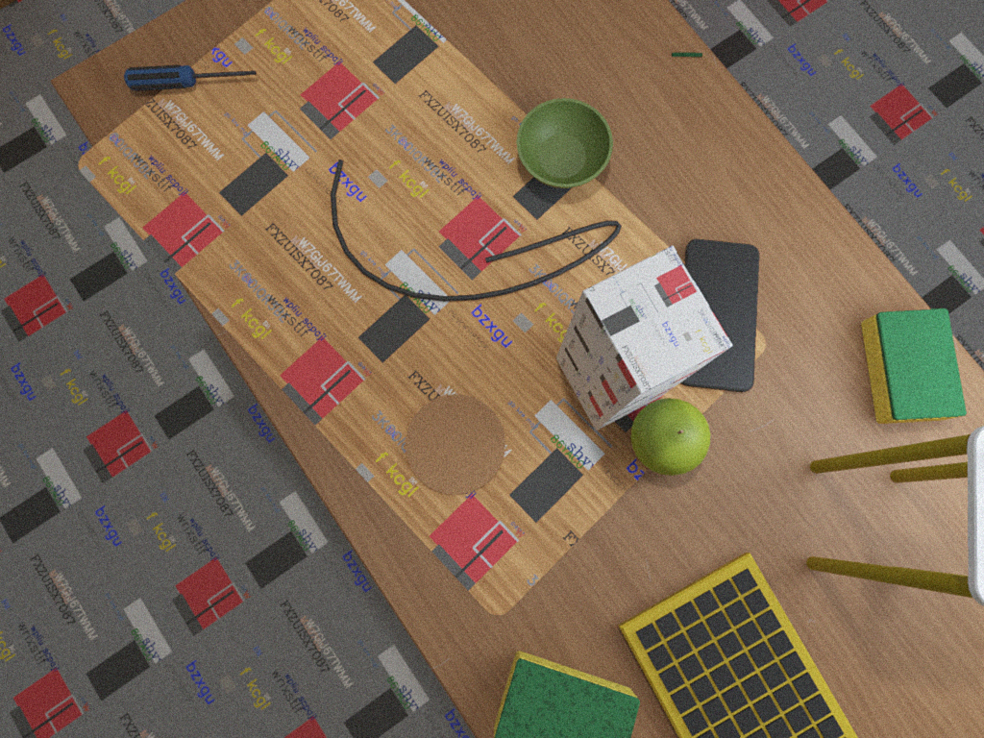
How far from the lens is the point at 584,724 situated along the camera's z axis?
58.5cm

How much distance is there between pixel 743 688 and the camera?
0.614m

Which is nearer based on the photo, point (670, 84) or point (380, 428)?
point (380, 428)

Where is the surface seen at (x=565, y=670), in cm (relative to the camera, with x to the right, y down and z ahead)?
(6.1, 25.0, 61.0)

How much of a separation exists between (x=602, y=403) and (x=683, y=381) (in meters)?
0.124

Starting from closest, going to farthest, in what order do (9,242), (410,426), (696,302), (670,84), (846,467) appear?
(696,302) < (846,467) < (410,426) < (670,84) < (9,242)

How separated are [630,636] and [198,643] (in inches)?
46.21

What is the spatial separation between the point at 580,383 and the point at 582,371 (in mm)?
34

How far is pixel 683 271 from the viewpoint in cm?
47.8

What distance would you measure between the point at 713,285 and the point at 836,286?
11.9 centimetres

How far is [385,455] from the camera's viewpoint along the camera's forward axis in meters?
0.665

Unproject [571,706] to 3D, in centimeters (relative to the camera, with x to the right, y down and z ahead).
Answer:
(6.3, 26.9, 58.7)

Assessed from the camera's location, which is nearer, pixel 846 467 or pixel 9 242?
pixel 846 467

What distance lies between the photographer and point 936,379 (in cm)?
64.4

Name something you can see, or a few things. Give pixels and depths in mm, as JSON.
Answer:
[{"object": "bowl", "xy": [564, 142], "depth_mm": 720}]

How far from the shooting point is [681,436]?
60.6 cm

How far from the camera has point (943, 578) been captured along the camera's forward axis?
452 mm

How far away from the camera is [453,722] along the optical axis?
1.464m
